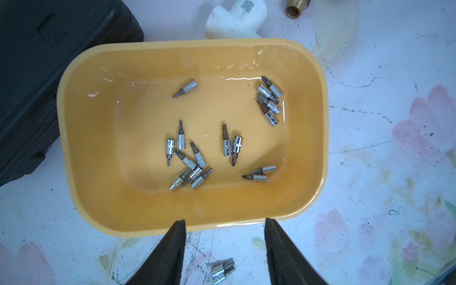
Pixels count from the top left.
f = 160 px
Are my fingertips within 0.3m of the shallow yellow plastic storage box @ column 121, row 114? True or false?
True

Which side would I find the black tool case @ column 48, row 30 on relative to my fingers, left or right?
Left

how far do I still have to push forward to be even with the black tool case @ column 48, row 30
Around 0.095m

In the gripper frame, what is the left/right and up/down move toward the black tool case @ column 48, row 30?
Left 0.148m, up 0.104m

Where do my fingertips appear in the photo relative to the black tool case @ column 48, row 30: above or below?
Below

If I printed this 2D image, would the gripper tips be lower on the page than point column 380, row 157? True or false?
True

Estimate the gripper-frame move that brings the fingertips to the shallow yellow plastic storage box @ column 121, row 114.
Left 0.127m, up 0.025m, forward 0.126m

